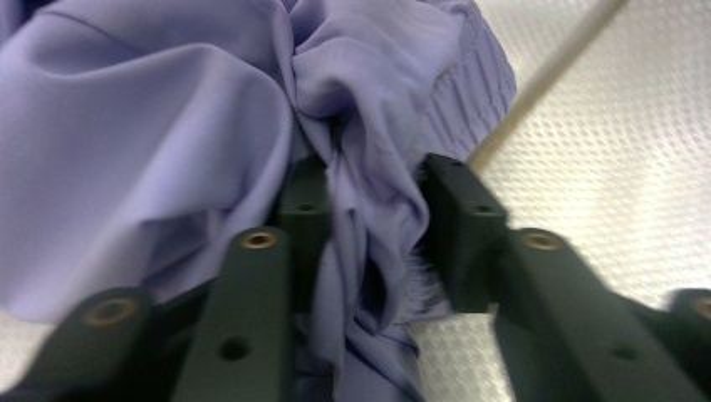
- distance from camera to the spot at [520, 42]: 17.5 cm
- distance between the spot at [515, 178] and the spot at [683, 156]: 7.2 cm
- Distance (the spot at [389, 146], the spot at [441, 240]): 2.6 cm
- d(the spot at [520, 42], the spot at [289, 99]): 13.6 cm
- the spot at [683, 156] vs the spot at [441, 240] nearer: the spot at [441, 240]
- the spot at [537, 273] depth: 6.3 cm
